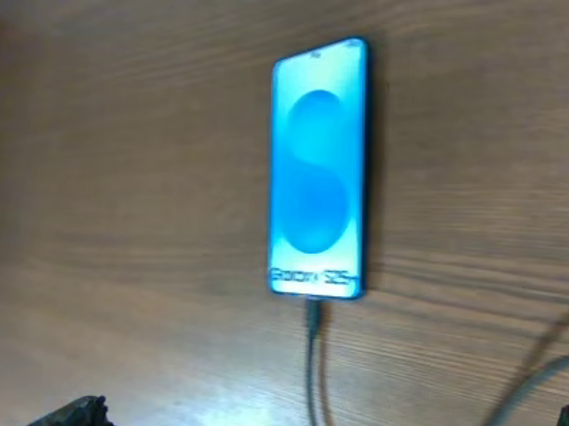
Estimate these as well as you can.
Estimate how far from the lens the phone is. Report lengths in centimeters.
=> 29.3 centimetres from the camera.
